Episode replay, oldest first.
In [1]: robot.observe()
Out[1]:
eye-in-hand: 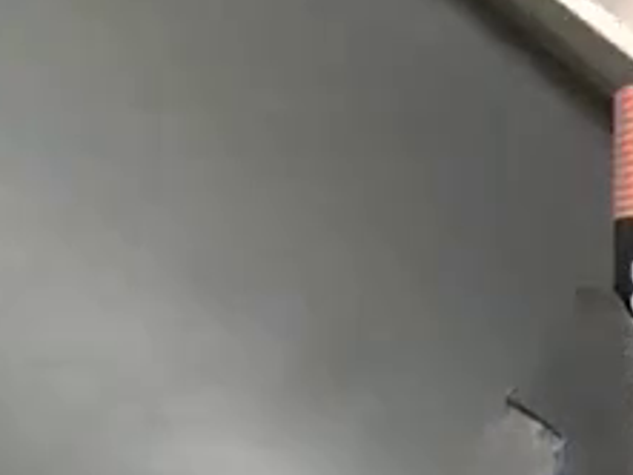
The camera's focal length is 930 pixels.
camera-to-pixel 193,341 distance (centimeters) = 36.7
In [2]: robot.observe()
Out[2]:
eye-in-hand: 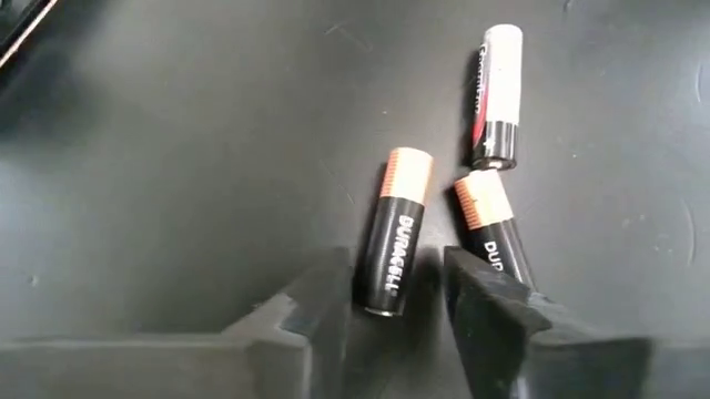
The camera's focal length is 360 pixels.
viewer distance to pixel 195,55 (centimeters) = 11.2
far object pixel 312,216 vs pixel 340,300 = pixel 312,216
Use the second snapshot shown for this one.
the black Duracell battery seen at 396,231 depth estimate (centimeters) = 10.3
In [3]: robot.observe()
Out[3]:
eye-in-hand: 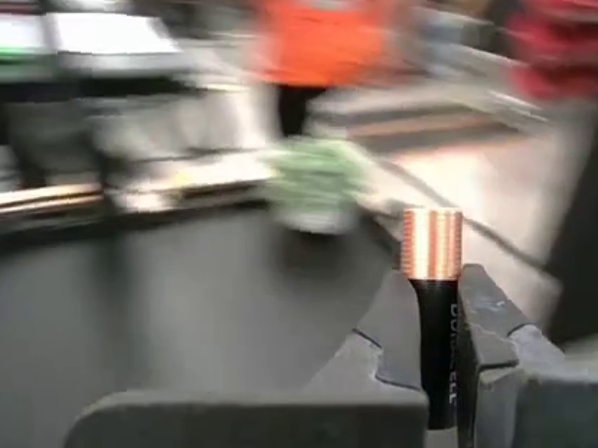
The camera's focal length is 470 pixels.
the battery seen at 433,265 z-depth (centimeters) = 9.7
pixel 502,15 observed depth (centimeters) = 361.8
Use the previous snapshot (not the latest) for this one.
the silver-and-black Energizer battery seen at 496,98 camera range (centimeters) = 11.4
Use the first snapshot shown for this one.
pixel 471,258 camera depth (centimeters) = 38.9
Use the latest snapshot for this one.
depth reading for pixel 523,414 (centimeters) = 4.1
